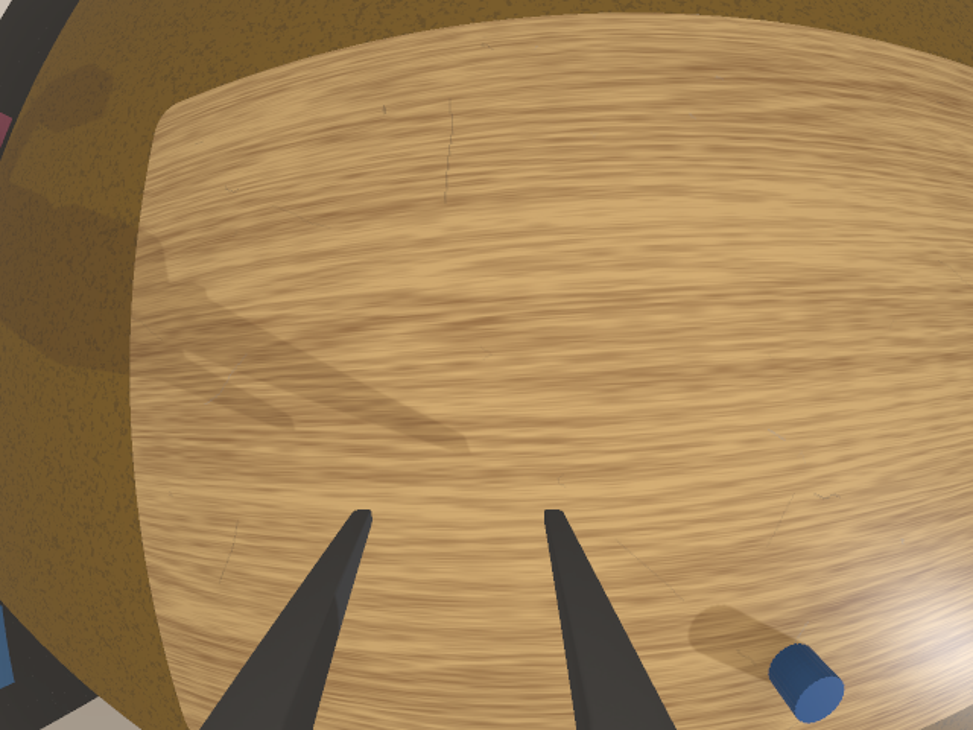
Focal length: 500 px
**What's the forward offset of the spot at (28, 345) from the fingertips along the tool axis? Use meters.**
0.086

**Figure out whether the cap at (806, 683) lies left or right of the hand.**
right

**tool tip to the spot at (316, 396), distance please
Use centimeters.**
7.7

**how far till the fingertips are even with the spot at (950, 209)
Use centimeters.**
3.7

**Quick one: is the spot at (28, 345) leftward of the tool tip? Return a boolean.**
True

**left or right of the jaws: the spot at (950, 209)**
right

